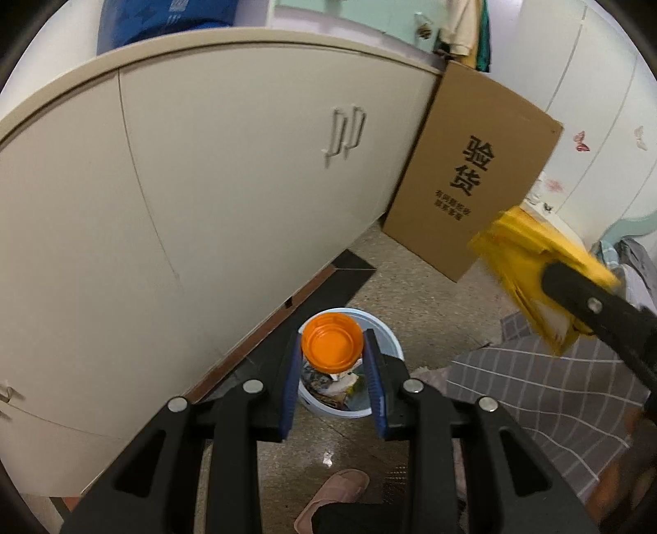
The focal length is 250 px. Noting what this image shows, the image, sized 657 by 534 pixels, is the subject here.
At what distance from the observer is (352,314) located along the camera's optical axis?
58.3 cm

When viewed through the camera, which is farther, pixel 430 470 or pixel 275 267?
pixel 275 267

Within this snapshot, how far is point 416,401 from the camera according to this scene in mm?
67

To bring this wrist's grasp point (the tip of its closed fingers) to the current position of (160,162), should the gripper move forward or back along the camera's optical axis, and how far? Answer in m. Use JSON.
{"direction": "forward", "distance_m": 0.075}

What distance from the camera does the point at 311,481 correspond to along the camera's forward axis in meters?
0.529

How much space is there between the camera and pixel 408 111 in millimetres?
631

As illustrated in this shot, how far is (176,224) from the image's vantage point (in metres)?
0.279

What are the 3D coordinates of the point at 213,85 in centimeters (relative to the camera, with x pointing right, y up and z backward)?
(-12.4, 20.2, -19.2)

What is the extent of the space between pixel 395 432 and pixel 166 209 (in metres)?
0.312

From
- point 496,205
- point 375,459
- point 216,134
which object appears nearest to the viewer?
point 216,134

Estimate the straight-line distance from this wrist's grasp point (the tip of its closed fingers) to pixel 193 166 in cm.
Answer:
25.7

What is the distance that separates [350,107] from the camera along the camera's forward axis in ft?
1.356

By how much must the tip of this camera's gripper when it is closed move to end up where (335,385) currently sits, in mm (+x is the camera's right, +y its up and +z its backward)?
(14, -252, -479)

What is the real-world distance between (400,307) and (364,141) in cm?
62.2

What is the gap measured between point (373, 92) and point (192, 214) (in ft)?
1.434

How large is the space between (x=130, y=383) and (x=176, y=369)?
0.423 ft

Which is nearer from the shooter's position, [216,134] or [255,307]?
[216,134]

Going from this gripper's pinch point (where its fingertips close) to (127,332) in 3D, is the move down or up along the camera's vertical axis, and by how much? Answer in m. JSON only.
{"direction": "down", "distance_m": 0.054}

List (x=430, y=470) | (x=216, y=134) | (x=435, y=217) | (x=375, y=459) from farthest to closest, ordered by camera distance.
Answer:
(x=435, y=217), (x=375, y=459), (x=216, y=134), (x=430, y=470)

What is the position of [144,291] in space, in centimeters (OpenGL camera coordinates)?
(-26.0, -2.3, -28.5)

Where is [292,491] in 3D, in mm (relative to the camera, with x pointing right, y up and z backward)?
(-105, -598, -502)

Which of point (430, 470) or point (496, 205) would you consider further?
point (496, 205)

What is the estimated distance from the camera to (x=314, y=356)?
0.117m

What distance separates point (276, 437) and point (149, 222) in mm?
287

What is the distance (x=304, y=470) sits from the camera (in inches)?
21.58

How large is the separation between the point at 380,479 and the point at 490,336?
0.743 m

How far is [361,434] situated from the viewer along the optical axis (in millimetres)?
637
